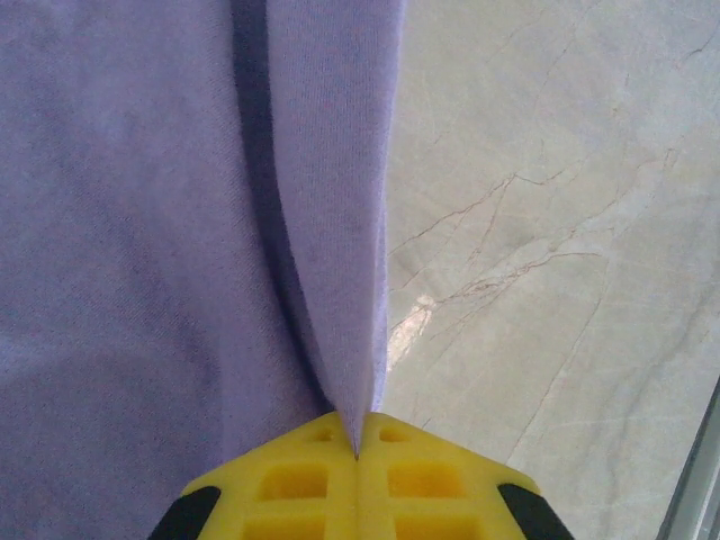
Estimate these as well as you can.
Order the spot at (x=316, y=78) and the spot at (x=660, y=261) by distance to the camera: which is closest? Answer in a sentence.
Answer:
Between the spot at (x=316, y=78) and the spot at (x=660, y=261), the one that comes first in depth is the spot at (x=316, y=78).
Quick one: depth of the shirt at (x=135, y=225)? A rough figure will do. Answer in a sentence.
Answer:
Along the camera's viewing axis, the shirt at (x=135, y=225) is 12 cm out.
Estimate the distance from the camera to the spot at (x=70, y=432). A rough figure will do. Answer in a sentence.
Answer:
Along the camera's viewing axis, the spot at (x=70, y=432) is 11 cm out.
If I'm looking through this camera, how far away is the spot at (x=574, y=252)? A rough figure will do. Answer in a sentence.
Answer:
Seen from the camera, the spot at (x=574, y=252) lies at a depth of 19 cm.
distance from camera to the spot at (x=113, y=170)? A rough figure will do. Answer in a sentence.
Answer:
In camera coordinates, the spot at (x=113, y=170) has a depth of 11 cm.
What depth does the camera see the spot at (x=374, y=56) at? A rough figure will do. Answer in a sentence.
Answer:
The spot at (x=374, y=56) lies at roughly 14 cm from the camera.
